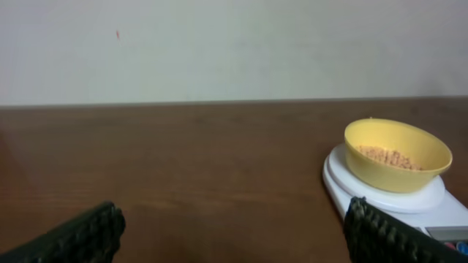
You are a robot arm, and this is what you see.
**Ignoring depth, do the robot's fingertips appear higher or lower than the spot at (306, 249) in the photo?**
Higher.

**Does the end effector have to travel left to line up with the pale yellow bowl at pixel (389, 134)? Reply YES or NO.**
NO.

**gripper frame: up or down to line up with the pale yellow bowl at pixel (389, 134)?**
Down.

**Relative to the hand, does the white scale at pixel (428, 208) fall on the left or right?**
Right.

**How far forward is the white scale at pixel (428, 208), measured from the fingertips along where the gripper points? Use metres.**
0.136 metres.

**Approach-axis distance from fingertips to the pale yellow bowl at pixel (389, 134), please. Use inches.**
9.5 inches.

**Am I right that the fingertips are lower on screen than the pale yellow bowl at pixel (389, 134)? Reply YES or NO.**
YES.

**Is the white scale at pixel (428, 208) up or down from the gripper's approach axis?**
Down.

